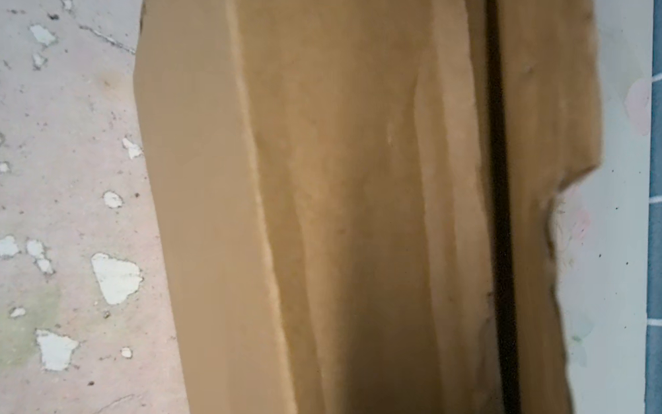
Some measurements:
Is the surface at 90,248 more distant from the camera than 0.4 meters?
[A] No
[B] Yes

[A] No

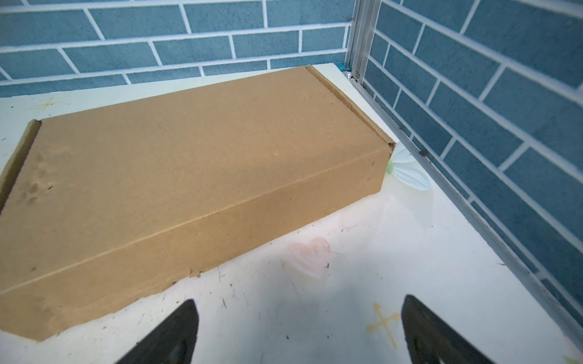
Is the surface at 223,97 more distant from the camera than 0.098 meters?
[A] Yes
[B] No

[A] Yes

